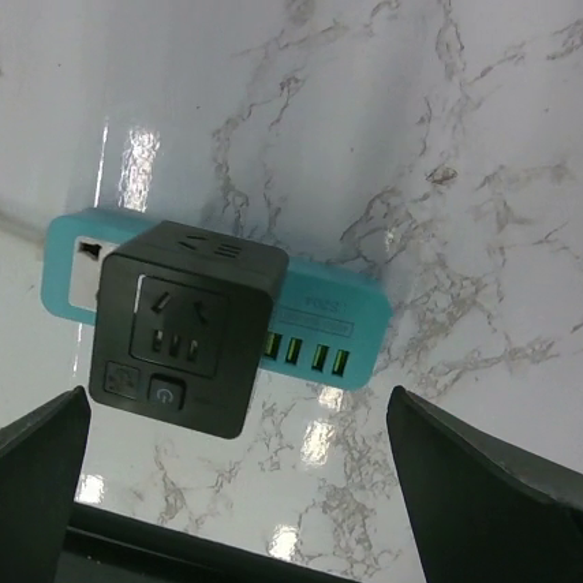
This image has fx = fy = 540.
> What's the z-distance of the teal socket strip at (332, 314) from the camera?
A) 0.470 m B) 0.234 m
B
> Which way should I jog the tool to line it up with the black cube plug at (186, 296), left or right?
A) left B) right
A
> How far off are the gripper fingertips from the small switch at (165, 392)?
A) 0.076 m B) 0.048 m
B
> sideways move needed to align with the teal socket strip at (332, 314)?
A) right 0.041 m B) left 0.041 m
A
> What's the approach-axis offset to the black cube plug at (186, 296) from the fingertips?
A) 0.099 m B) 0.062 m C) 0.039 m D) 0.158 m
C
